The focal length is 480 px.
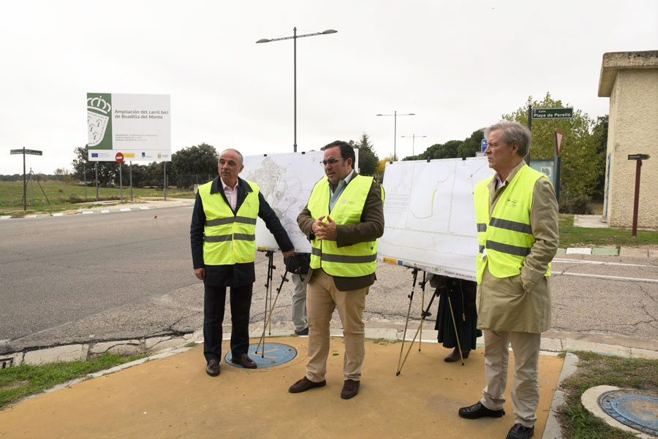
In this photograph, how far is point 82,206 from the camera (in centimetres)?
2722

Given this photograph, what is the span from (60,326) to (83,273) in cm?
325

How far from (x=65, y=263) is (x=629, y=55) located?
17.2 meters

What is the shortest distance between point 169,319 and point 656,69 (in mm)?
16791

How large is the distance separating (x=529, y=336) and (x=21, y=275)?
874 centimetres

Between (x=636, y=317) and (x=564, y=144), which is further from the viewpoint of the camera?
(x=564, y=144)

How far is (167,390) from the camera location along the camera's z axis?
154 inches

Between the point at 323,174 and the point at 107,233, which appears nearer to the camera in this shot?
the point at 323,174

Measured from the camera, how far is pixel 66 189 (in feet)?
134

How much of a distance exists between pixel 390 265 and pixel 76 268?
6154mm

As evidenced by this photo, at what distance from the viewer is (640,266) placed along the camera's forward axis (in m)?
9.32

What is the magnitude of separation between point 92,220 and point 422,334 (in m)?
16.9

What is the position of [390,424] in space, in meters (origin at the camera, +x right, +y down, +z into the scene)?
(0.42, 1.41, 3.31)

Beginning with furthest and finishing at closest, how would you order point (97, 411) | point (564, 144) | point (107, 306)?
point (564, 144), point (107, 306), point (97, 411)

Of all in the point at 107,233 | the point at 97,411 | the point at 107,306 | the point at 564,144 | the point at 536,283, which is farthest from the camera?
the point at 564,144

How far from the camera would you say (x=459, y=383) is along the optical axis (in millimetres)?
3982

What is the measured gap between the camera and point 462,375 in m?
4.17

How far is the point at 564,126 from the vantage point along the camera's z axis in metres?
26.2

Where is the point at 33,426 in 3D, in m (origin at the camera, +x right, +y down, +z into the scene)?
(-2.04, 1.43, 3.33)

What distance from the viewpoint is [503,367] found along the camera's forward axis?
10.9 feet

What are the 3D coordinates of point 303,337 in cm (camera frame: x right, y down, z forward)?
(-28, 132, 535)

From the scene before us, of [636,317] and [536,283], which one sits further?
[636,317]

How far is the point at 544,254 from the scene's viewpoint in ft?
9.32
